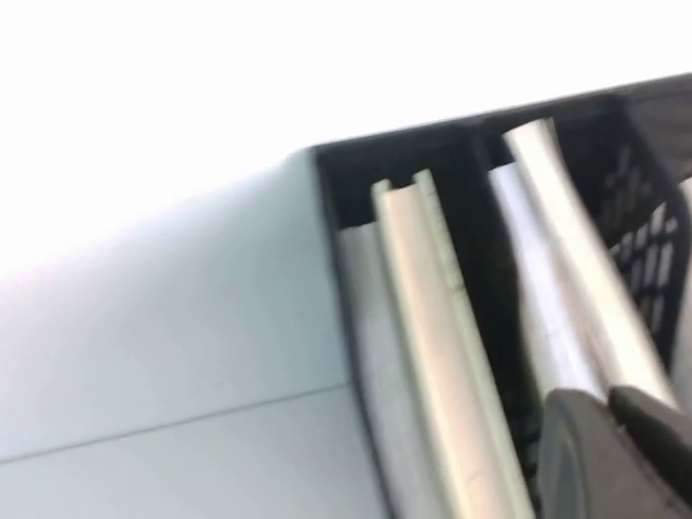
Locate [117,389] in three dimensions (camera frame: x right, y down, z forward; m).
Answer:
(-0.180, 0.098, 0.528)

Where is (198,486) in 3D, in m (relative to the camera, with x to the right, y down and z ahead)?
(-0.116, 0.176, 0.530)

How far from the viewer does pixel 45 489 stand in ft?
1.747

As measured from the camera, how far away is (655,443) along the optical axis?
9.3cm

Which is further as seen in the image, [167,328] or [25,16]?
[167,328]

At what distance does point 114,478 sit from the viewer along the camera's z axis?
53.6cm

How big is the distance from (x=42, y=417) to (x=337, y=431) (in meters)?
0.240

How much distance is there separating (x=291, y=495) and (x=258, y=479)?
3.0 cm

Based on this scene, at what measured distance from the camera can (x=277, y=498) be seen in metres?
0.521

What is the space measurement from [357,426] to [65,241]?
28.0 centimetres

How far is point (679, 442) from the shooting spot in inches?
3.49

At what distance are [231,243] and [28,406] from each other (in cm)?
22.5

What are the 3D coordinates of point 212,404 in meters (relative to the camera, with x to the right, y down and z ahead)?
(-0.115, 0.122, 0.582)

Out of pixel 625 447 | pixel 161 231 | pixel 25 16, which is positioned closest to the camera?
pixel 625 447

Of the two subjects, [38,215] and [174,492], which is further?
[174,492]

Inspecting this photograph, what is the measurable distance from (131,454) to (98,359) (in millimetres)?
102

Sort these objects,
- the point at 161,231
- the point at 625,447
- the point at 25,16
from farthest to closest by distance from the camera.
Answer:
the point at 161,231
the point at 25,16
the point at 625,447

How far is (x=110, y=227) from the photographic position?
1.324 ft

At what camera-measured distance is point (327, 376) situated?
0.595 meters

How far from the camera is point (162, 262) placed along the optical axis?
43.5cm

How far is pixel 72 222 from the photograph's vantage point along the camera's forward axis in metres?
0.395

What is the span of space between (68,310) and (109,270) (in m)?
0.047

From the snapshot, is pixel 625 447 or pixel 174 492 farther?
pixel 174 492
